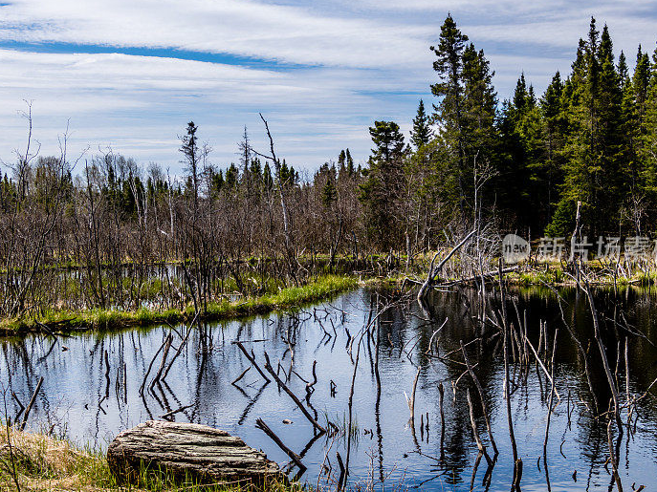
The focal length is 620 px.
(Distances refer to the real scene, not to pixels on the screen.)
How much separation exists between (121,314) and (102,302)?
1.15 metres

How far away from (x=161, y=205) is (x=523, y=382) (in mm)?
58083

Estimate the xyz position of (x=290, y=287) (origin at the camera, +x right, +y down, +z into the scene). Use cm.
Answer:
(-177, 190, 2847)

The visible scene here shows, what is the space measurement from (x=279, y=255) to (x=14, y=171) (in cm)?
2126

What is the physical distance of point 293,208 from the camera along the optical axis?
4309cm

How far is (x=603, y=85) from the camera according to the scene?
1913 inches

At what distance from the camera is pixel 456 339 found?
19.2 meters

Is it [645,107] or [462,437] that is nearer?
[462,437]

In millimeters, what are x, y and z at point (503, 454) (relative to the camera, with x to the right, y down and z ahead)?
(2951, 3516, 10343)

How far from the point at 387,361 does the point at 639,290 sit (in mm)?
18997

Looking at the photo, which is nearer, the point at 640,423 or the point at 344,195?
the point at 640,423

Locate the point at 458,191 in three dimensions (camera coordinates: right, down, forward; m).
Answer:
(9.44, -3.96, 44.66)

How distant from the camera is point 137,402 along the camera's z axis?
13.3 metres

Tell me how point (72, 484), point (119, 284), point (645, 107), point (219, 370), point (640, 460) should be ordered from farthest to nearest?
1. point (645, 107)
2. point (119, 284)
3. point (219, 370)
4. point (640, 460)
5. point (72, 484)

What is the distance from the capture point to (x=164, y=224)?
57937 mm

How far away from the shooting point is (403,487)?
906 cm

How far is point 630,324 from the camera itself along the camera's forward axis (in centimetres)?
2073

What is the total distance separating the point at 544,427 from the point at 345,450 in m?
3.83

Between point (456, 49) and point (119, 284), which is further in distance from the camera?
point (456, 49)

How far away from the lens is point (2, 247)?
2777 cm

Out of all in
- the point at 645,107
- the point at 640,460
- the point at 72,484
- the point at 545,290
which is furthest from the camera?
the point at 645,107

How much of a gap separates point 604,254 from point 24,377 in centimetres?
4060

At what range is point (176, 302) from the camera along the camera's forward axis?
77.0 feet
